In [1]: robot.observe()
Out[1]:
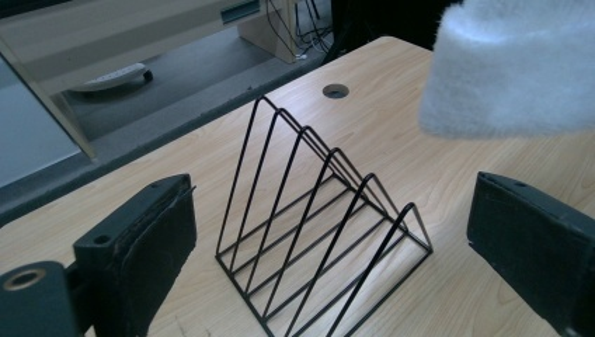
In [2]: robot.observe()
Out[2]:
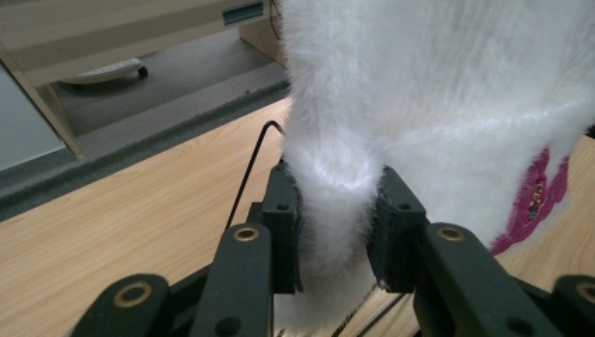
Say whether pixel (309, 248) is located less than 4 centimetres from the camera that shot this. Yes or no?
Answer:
no
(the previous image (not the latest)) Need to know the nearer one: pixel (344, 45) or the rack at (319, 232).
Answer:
the rack at (319, 232)
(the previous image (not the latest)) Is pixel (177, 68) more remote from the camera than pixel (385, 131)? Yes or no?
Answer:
yes
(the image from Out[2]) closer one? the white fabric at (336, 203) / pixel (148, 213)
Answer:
the white fabric at (336, 203)
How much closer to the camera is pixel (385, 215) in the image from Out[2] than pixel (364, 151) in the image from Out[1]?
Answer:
37.5 centimetres
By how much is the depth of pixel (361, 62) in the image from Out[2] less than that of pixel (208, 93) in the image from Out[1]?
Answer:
156.1 centimetres
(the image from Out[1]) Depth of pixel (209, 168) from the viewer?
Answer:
approx. 45.0 centimetres
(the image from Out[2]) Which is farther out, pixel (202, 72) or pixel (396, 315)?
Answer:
pixel (202, 72)
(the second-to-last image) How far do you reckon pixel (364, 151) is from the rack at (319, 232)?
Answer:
approx. 15.4 centimetres
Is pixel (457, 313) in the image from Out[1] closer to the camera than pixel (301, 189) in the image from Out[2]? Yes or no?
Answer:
no
